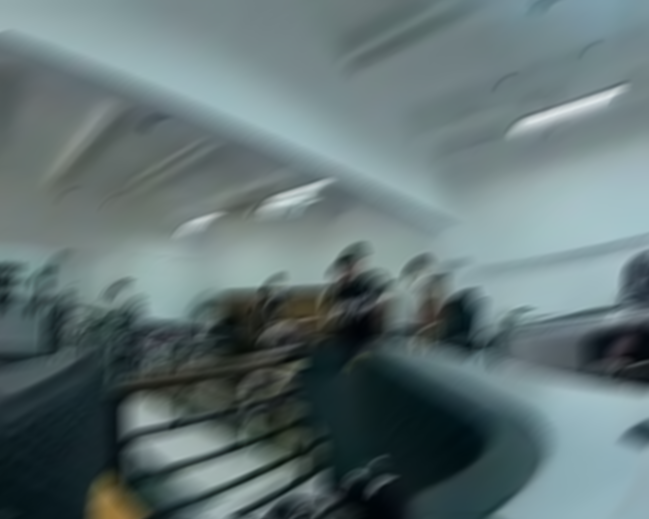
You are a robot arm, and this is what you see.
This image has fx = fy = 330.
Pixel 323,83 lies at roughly 8.3 ft from the camera.
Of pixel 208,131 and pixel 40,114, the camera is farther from pixel 40,114.
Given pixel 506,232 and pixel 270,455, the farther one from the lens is pixel 506,232.
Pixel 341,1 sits 8.0 ft from the camera.
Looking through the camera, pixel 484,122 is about 14.2 ft away.
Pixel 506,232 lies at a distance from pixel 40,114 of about 22.8 ft.
